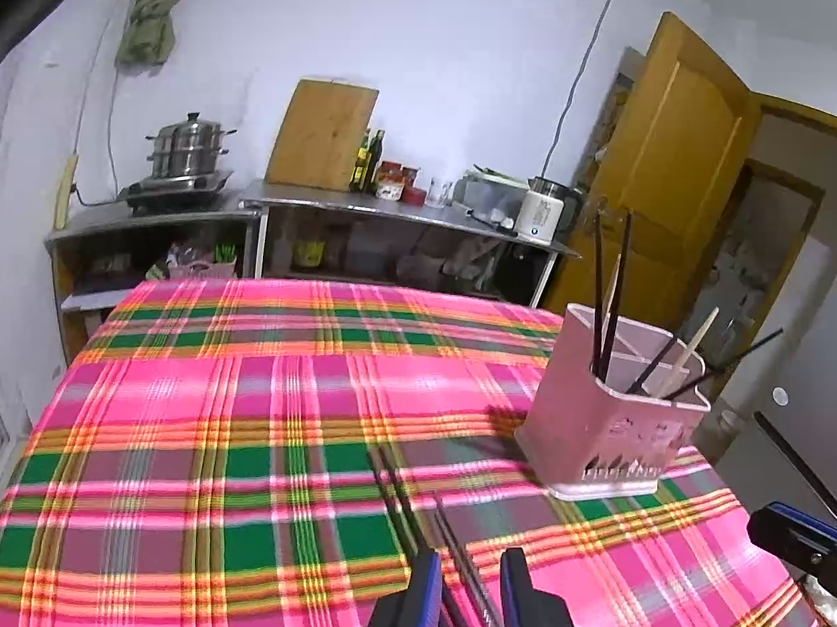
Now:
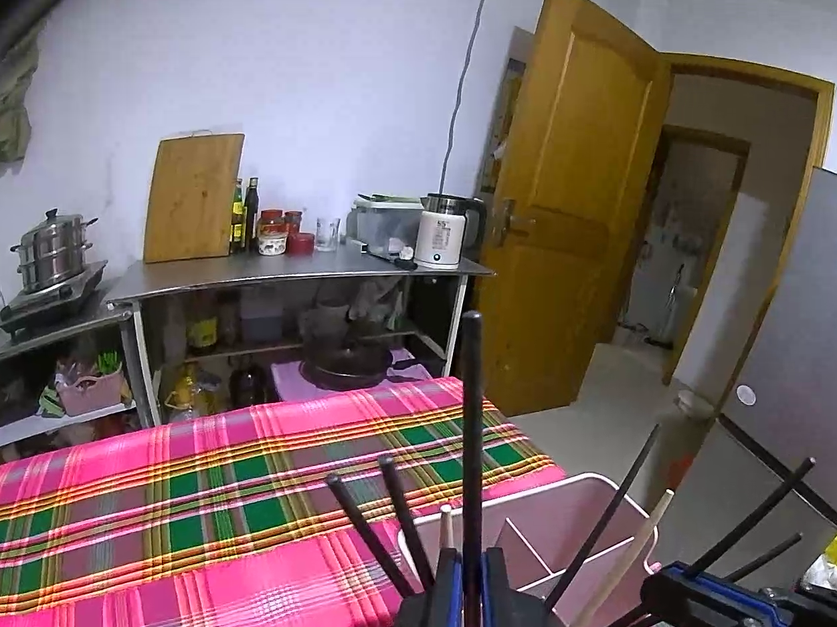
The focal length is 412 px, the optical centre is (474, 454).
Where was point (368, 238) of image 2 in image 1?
[474, 205]
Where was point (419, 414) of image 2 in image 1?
[528, 322]
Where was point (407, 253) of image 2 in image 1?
[508, 223]
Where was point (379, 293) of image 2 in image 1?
[475, 254]
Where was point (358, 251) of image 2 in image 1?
[463, 214]
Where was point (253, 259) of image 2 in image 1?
[369, 200]
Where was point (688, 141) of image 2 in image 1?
[768, 179]
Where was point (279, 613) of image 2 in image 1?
[435, 389]
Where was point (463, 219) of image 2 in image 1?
[562, 204]
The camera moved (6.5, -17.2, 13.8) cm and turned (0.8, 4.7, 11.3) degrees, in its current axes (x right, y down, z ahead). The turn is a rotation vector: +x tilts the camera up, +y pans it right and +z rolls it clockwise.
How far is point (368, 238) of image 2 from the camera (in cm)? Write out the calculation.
In image 1: (474, 205)
Lens distortion: too large to triangulate
Estimated depth ~ 126.6 cm
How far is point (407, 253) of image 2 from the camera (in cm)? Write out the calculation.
In image 1: (508, 223)
Lens distortion: too large to triangulate
Estimated depth ~ 120.2 cm
